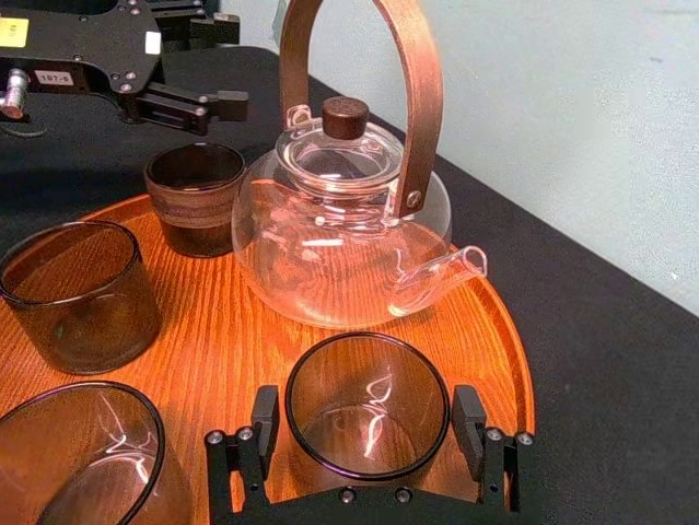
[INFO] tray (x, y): (497,329)
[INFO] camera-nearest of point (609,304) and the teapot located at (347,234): teapot located at (347,234)
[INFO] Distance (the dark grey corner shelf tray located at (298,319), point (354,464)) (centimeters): Can't see any dark grey corner shelf tray
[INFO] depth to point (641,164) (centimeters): 31.1
